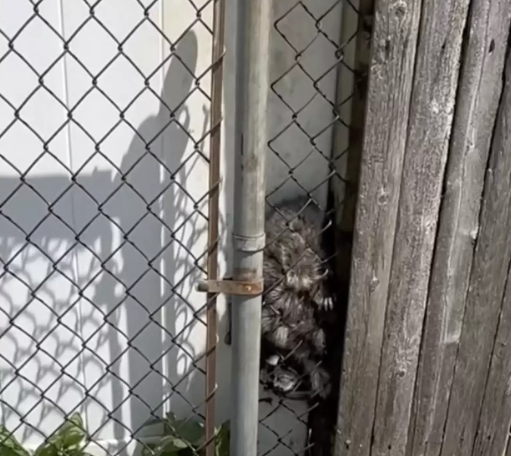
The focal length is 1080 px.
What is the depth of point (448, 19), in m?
1.45
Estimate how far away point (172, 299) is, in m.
1.71
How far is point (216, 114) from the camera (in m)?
1.54
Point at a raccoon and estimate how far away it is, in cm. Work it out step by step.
Position in the image: (296, 294)
Edge pixels: (293, 199), (298, 382)
Size in pixels = sqrt((298 - 293)^2 + (382 - 199)^2) = 183 px
Physical size: about 28.0 cm
Distance from the camera = focal length * physical size / size in pixels = 1080 * 28.0 / 183 = 165.2 cm
